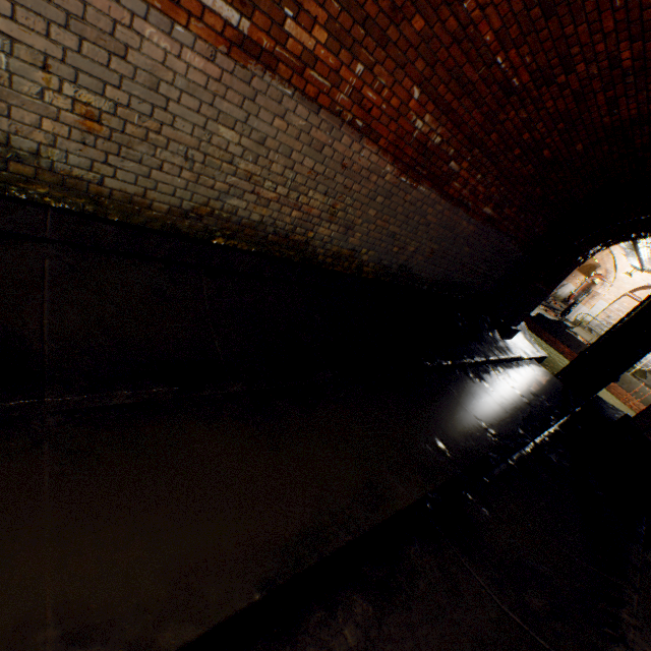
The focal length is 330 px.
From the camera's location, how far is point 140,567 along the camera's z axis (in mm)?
1731

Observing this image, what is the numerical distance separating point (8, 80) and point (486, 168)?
534cm

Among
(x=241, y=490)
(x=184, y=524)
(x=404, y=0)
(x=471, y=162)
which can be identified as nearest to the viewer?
(x=184, y=524)

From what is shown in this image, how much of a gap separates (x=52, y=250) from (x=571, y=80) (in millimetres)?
5750

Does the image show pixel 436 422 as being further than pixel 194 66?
Yes

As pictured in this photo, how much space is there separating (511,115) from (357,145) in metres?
2.27

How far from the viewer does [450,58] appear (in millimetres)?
3307

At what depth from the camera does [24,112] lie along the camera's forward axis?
7.16 feet

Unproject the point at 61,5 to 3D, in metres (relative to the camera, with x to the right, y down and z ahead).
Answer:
(-1.59, -1.93, 1.96)

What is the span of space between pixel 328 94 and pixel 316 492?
3549mm

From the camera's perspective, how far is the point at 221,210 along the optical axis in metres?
3.32

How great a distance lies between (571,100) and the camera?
4.17 meters

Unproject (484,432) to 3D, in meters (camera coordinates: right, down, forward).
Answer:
(2.33, 1.57, 4.77)

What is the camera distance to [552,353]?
1881 cm

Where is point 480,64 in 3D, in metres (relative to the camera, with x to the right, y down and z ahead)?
(1.65, -2.78, 3.47)

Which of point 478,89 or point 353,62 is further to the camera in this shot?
point 478,89

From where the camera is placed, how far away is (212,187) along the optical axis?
3.13 m

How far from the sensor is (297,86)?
290 cm

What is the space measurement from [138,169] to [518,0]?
370 cm

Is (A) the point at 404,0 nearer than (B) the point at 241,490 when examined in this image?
No

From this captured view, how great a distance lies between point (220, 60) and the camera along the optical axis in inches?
98.7

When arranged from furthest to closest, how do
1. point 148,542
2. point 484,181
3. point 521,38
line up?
point 484,181, point 521,38, point 148,542

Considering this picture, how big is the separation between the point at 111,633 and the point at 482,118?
5652 mm
